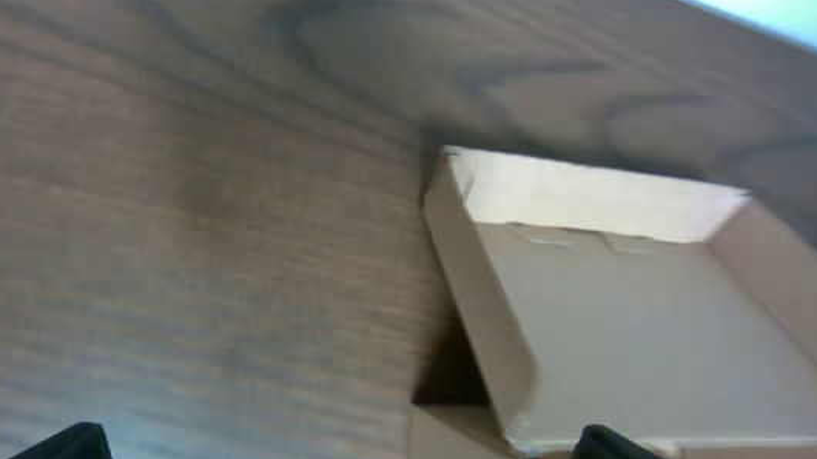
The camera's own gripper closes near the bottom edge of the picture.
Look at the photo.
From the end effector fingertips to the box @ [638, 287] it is 240 millimetres.
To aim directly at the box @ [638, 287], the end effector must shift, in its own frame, down.
